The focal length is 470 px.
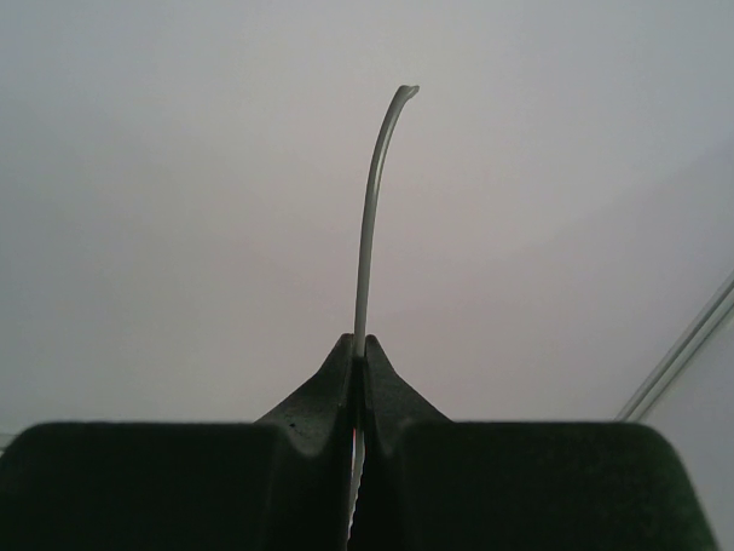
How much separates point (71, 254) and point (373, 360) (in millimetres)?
630

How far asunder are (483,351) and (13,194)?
716mm

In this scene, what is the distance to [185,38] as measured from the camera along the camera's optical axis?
0.502 metres

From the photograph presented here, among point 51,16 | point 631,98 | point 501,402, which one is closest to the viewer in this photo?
point 51,16

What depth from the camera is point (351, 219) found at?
648mm

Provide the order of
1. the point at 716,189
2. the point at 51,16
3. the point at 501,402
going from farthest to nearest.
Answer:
the point at 501,402 > the point at 716,189 > the point at 51,16

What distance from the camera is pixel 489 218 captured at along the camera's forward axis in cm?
68.2

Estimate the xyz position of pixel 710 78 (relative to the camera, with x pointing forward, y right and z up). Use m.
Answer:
(0.624, 0.453, 0.260)

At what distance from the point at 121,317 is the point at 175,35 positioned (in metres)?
0.389

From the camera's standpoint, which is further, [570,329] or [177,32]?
[570,329]

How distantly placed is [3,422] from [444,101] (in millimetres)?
810

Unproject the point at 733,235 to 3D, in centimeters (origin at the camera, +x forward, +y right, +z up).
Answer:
(78.1, 60.9, 6.6)

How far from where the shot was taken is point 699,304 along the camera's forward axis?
0.856m

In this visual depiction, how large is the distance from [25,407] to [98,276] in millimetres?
277

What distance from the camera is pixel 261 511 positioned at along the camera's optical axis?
0.100 feet

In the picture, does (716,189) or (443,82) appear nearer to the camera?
(443,82)

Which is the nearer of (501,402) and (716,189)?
(716,189)

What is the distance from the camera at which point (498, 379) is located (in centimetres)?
86.9

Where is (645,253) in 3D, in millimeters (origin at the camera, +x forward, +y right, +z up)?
(769, 454, 35)

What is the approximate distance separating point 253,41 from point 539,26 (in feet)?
1.080

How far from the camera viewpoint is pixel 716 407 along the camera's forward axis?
83.2 cm

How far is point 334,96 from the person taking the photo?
1.831ft

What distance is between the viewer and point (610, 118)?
0.629m
